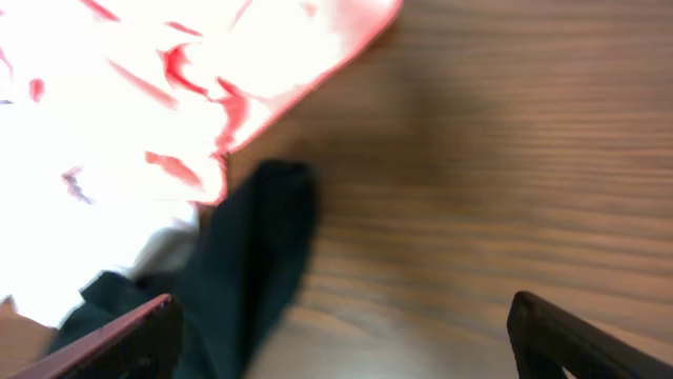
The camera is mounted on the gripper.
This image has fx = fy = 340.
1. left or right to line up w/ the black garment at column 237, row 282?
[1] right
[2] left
2
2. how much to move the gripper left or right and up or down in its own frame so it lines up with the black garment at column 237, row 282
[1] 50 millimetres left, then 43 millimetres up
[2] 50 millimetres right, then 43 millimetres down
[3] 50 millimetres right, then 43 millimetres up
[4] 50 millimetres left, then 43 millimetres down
4
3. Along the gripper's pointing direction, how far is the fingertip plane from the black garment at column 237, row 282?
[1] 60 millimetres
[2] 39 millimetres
1
